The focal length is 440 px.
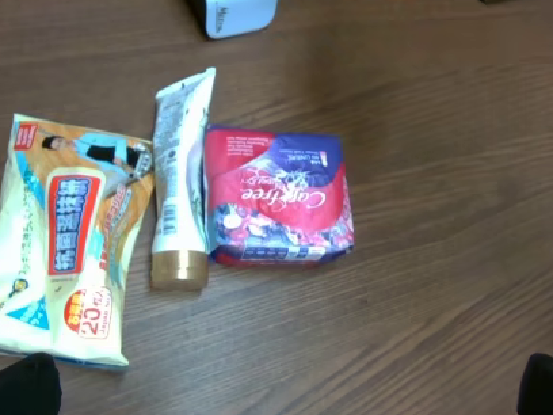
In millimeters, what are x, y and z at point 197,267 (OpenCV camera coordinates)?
(-65, 50, 362)

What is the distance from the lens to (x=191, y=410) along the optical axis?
36.0 cm

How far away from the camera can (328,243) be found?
39.0 centimetres

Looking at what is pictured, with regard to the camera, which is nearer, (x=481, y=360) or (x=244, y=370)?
(x=244, y=370)

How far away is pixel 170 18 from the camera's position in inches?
20.12

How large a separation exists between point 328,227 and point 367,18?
0.348 metres

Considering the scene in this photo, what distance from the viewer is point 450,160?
1.765 ft

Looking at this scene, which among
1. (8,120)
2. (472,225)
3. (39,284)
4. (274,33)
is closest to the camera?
(39,284)

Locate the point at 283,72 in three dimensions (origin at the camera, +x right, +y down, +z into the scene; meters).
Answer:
(0.009, -0.158, 0.523)

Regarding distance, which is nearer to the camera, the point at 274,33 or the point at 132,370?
the point at 132,370

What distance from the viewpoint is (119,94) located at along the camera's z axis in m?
0.456

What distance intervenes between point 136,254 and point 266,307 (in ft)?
0.420

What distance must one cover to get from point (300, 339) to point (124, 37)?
1.210ft

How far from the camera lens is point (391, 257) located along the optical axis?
1.525ft

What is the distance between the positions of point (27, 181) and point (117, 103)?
12.5 cm

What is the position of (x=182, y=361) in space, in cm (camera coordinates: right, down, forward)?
(-8.0, 13.1, 37.2)

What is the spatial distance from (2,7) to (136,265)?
0.310 metres

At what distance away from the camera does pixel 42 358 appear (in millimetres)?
90

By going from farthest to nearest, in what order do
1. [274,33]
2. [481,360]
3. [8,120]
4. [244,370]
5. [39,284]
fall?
[274,33]
[481,360]
[8,120]
[244,370]
[39,284]

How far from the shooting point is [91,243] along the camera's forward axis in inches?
13.55

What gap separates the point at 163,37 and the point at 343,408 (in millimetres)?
430

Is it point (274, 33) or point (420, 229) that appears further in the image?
point (274, 33)

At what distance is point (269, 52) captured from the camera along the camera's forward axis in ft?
1.736
